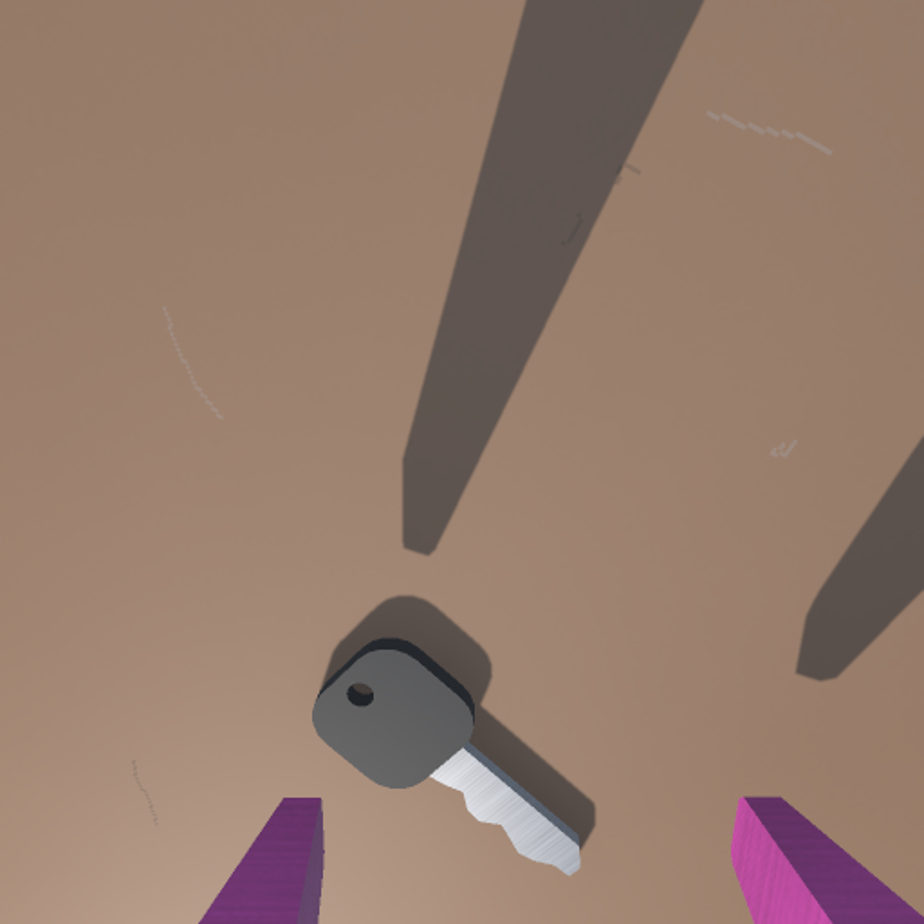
(1) how far do the fingers have to go forward to get to point <665, 840>
(in cm) Roughly is fine.
Solution: roughly 1cm
(2) How far is the key seen at <430, 742> from where the fingertips are? (in cm) Roughly is fine.
Solution: roughly 2cm
(3) How much should the end effector move right or left, up or down, and forward or back to get to point <237, 369>? (in cm) Roughly is fine.
Solution: left by 4cm, up by 6cm, forward by 2cm
(4) Tell the distance of the fingers tips to point <388, 872>. (in cm) Roughly is fine.
Solution: roughly 4cm
